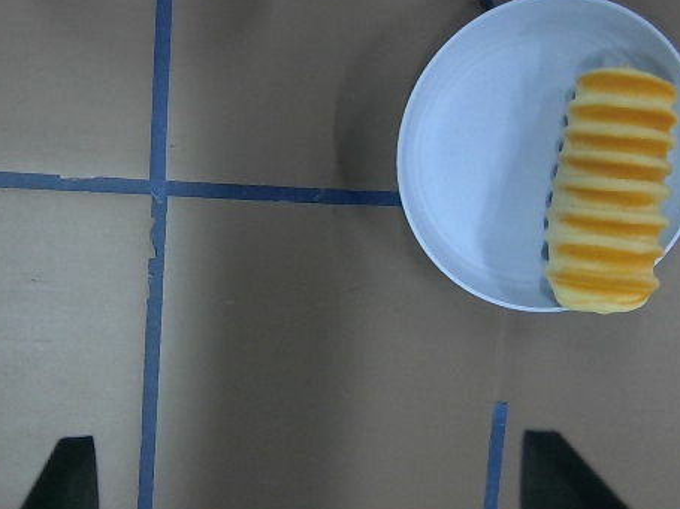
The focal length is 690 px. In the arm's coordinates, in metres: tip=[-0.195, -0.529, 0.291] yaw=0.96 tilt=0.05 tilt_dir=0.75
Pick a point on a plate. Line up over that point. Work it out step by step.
Plate: pixel (480, 130)
Going straight down, the gripper lands at: (247, 234)
Offset right in the image ≈ 0.152 m
Offset up in the image ≈ 0.066 m
Image right, in the arm's axes = (cos(yaw), sin(yaw)) = (cos(0.96), sin(0.96)) = (0.574, 0.819)
Image up, in the arm's axes = (-sin(yaw), cos(yaw)) = (-0.819, 0.574)
Move = offset right · image right + offset up · image up = 0.152 · (0.574, 0.819) + 0.066 · (-0.819, 0.574) = (0.033, 0.162) m
Goal = tip + move = (-0.195, -0.529) + (0.033, 0.162) = (-0.162, -0.367) m
Distance to move = √(0.033² + 0.162²) = 0.165 m
Lined up already (within 0.02 m)? 0.165 ≥ 0.02, so no
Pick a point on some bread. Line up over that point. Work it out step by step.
Bread: pixel (607, 220)
Going straight down, the gripper lands at: (247, 234)
Offset right in the image ≈ 0.211 m
Offset up in the image ≈ 0.014 m
Image right, in the arm's axes = (cos(yaw), sin(yaw)) = (cos(0.96), sin(0.96)) = (0.574, 0.819)
Image up, in the arm's axes = (-sin(yaw), cos(yaw)) = (-0.819, 0.574)
Move = offset right · image right + offset up · image up = 0.211 · (0.574, 0.819) + 0.014 · (-0.819, 0.574) = (0.110, 0.181) m
Goal = tip + move = (-0.195, -0.529) + (0.110, 0.181) = (-0.085, -0.348) m
Distance to move = √(0.110² + 0.181²) = 0.212 m
Lined up already (within 0.02 m)? 0.212 ≥ 0.02, so no
